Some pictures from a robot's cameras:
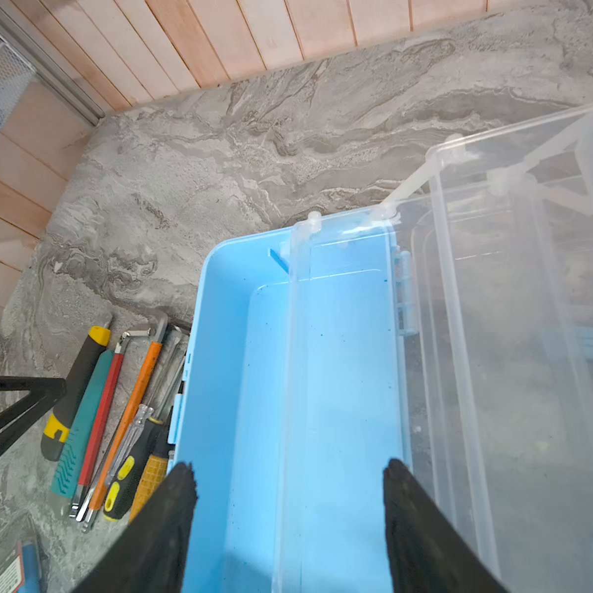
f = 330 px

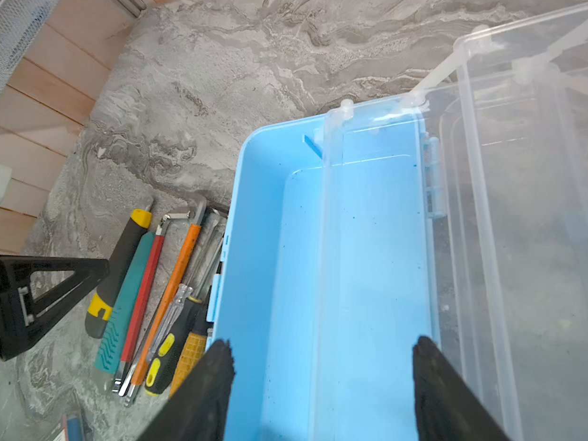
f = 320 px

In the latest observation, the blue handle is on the left.
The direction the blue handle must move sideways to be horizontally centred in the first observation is right.
